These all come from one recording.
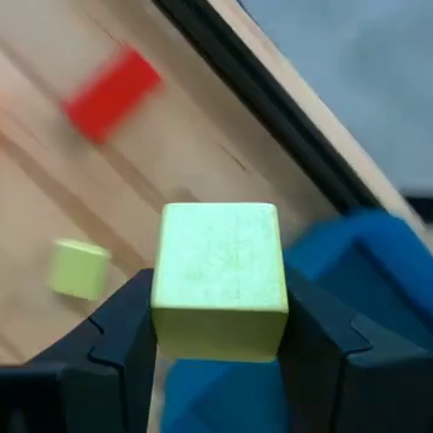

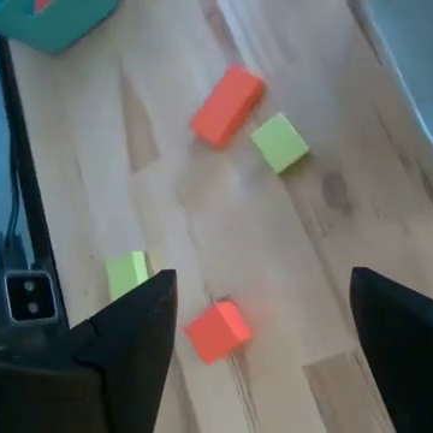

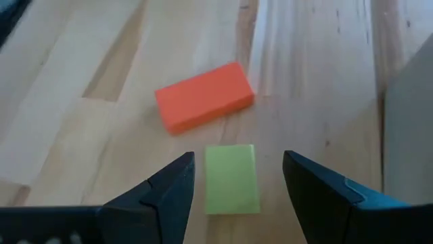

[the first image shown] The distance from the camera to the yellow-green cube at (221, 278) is 83 mm.
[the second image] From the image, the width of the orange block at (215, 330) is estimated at 40 mm.
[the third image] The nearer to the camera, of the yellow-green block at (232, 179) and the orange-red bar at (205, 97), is the yellow-green block.
